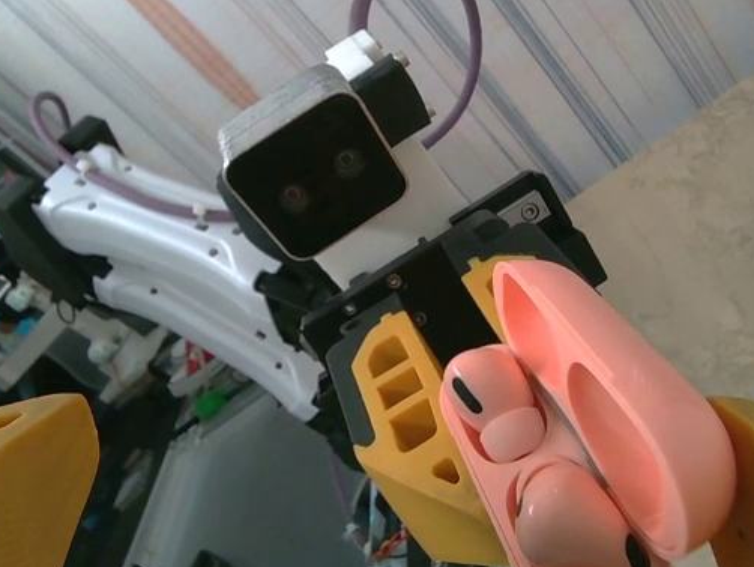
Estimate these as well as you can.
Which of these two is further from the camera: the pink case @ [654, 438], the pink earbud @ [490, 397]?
the pink earbud
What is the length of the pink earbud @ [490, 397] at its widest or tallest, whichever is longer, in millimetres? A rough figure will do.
20 millimeters
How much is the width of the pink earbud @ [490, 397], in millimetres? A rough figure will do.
14 millimeters
